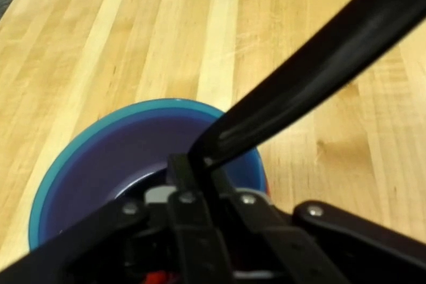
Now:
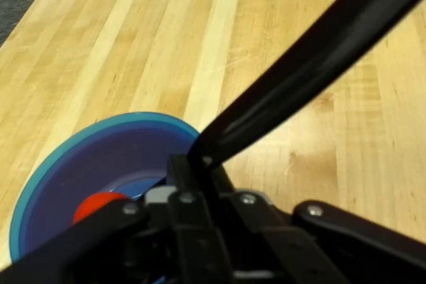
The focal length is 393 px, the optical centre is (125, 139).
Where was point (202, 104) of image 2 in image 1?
[214, 93]
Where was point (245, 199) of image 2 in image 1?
on the gripper
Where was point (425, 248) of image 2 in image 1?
on the gripper
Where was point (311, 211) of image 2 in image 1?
on the gripper
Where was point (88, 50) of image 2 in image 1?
[82, 42]
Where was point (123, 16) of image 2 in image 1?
[117, 5]
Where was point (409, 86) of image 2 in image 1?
out of view
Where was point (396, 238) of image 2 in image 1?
on the gripper
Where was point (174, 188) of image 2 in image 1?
on the gripper
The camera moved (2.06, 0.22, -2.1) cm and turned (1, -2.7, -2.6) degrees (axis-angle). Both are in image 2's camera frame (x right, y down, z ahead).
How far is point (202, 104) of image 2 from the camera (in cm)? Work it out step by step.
Same point in image 1: (214, 93)
Lens distortion: small
With the camera's turn undone = (214, 93) rotated by (-1, 2.7, 2.6) degrees = (235, 104)
Parallax in x = 235 − 202 = 33 px
Pixels from centre = 235 − 125 = 110 px
Depth = (focal length × move right − pixels from centre × move ahead) / parallax = (393 × 2.06 − 110 × (-2.1)) / 33 = (809.58 − (-231)) / 33 = 1040.58 / 33 = 31.5 cm
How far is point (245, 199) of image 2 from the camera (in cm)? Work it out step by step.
Same point in image 1: it moves with the camera, so can't triangulate
Depth ≈ 12.6 cm
